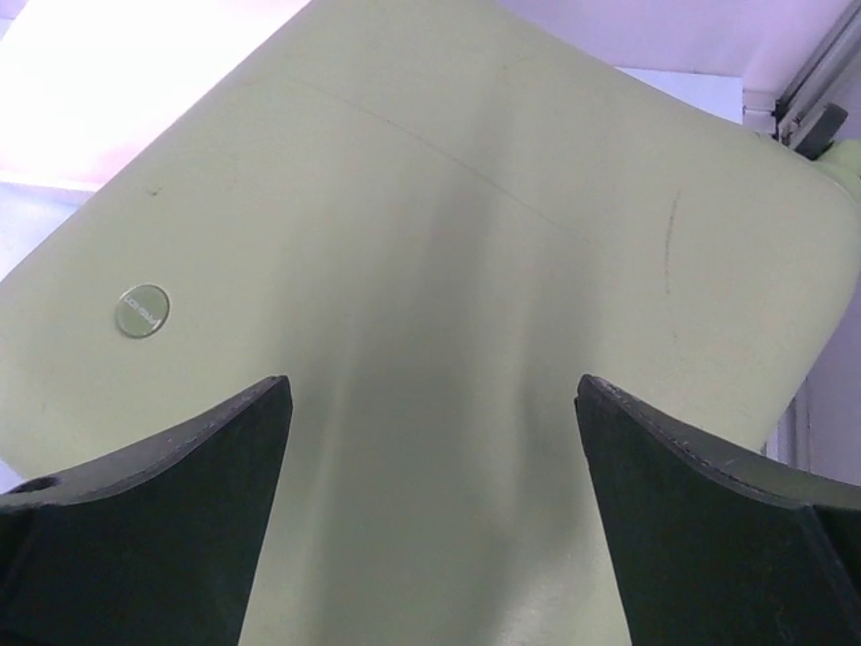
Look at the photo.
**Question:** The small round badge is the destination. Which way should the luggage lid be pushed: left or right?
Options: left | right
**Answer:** left

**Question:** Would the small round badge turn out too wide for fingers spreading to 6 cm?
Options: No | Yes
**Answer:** No

